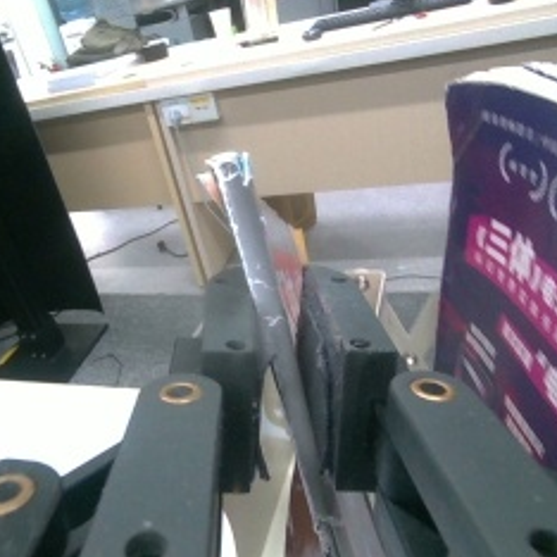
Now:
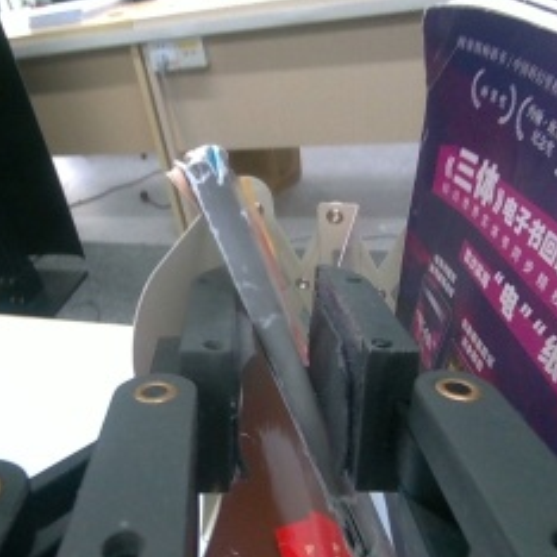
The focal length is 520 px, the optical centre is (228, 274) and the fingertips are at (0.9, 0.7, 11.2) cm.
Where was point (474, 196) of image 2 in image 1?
[510, 270]
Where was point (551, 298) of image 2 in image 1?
out of view
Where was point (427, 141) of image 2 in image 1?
[456, 211]
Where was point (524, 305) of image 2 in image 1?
out of view
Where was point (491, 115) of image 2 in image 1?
[522, 190]
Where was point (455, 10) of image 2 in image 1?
[477, 87]
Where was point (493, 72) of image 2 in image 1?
[521, 148]
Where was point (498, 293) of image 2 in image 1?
[543, 376]
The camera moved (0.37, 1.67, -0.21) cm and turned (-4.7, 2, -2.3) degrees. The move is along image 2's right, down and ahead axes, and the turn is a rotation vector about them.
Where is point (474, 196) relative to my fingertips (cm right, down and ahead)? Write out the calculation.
Same point in image 1: (510, 270)
Lens distortion: small
Corrected for the turn = (510, 270) rotated by (4.7, -2, 2.3) degrees = (489, 239)
Shift in y = 239 − 196 = 43 px
Pixels from centre = 239 − 274 = -35 px
Depth = (focal length × move down − pixels from centre × move ahead) / shift = (520 × 1.67 − (-35) × (-0.21)) / 43 = (868.4 − 7.35) / 43 = 861.05 / 43 = 20.0 cm
Right of the camera = (x − centre x) × depth / focal length = (474 − 228) × 20.0 / 520 = 9.5 cm
Down from the camera = (y − centre y) × depth / focal length = (196 − 274) × 20.0 / 520 = -3.0 cm
Offset = (right, down, depth) − fingertips = (9.5, -3.0, 20.0) − (0.9, 0.7, 11.2) = (8.6, -3.7, 8.8) cm
If I closed now, would that point be between the fingertips? no
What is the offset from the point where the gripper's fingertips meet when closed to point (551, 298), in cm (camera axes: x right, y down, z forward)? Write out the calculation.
Same point in image 1: out of view, so can't triangulate
Estimated depth ≈ 14.4 cm
Right of the camera = (x − centre x) × depth / focal length = (551 − 228) × 14.4 / 520 = 8.9 cm
Down from the camera = (y − centre y) × depth / focal length = (298 − 274) × 14.4 / 520 = 0.7 cm
Offset = (right, down, depth) − fingertips = (8.9, 0.7, 14.4) − (0.9, 0.7, 11.2) = (8.0, 0.0, 3.2) cm
If I closed now, would that point be between the fingertips? no
